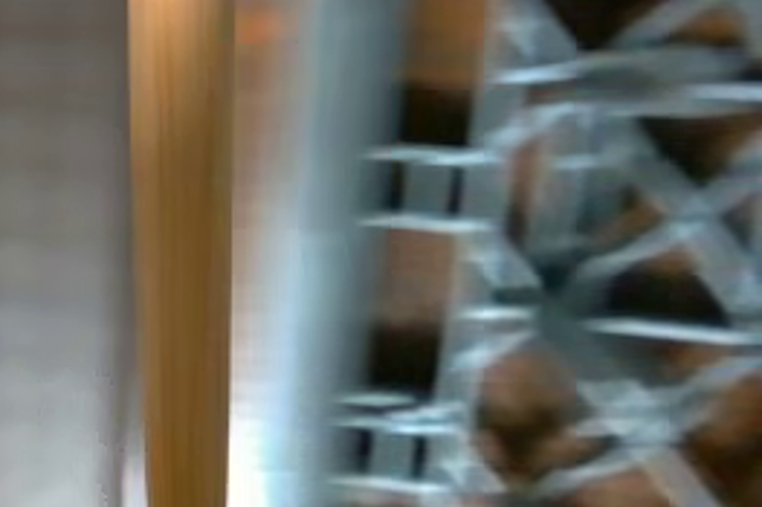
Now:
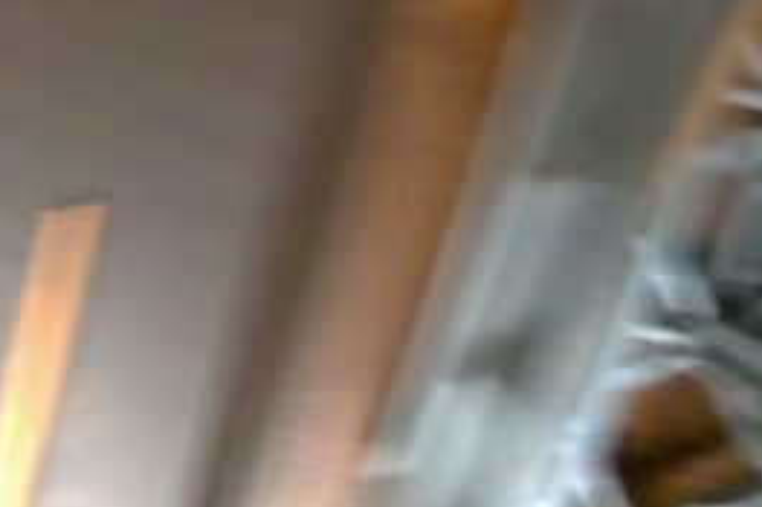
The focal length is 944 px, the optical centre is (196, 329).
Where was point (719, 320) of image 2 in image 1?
[544, 290]
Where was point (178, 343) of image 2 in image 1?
[66, 392]
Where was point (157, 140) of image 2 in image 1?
[9, 214]
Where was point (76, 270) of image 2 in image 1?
out of view
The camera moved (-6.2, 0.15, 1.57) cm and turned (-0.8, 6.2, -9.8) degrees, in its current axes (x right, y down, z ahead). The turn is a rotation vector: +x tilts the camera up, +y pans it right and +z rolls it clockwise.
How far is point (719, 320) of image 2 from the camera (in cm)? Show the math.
In image 1: (544, 290)
Lens distortion: small
Corrected for the turn = (544, 290) rotated by (0.8, -6.2, 9.8) degrees = (435, 328)
Shift in x = 435 - 719 = -284 px
Pixels from centre = 435 - 196 = 239 px
Depth = (focal length * move right - pixels from centre * move ahead) / shift = (944 * (-6.2) - 239 * 1.57) / (-284) = (-5852.8 - 375.23) / (-284) = -6228.03 / (-284) = 21.9 cm
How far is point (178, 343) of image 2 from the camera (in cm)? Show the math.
In image 1: (66, 392)
Lens distortion: small
Corrected for the turn = (66, 392) rotated by (0.8, -6.2, 9.8) degrees = (-47, 348)
Shift in x = -47 - 178 = -225 px
Pixels from centre = -47 - 196 = -243 px
Depth = (focal length * move right - pixels from centre * move ahead) / shift = (944 * (-6.2) - (-243) * 1.57) / (-225) = (-5852.8 - (-381.51)) / (-225) = -5471.29 / (-225) = 24.3 cm
